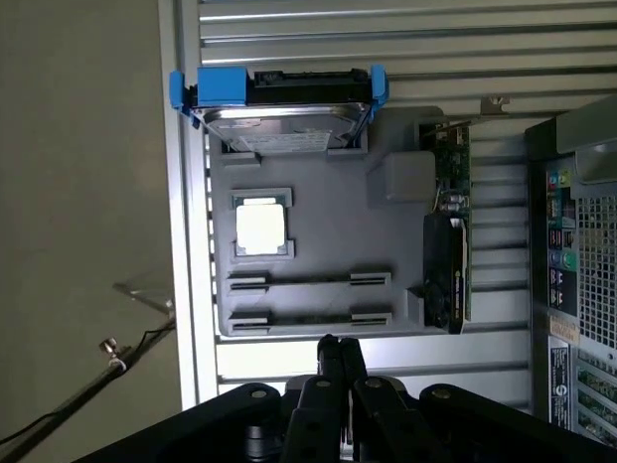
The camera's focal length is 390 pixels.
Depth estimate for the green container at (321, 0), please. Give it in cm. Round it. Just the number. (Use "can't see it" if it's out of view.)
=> can't see it
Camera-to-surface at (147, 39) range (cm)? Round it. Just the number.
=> 121
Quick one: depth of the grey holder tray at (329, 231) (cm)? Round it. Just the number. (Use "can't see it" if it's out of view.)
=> 36
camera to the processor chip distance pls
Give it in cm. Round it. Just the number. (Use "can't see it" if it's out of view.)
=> 35
